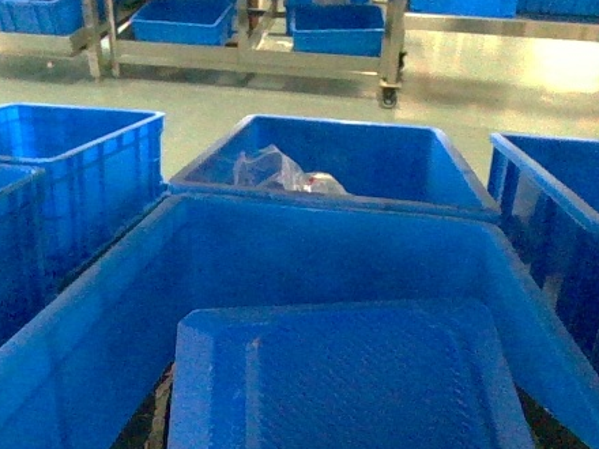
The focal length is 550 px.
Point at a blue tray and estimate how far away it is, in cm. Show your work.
Location: (351, 431)
Edges: (169, 430), (528, 430)
Apparent size = 528 - 169 = 359 px
True size ~ 4.4 cm
Distance from the camera = focal length * true size / apparent size = 550 * 4.4 / 359 = 6.7 cm
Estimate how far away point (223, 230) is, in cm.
56.8
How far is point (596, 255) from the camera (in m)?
0.547
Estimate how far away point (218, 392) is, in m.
0.067
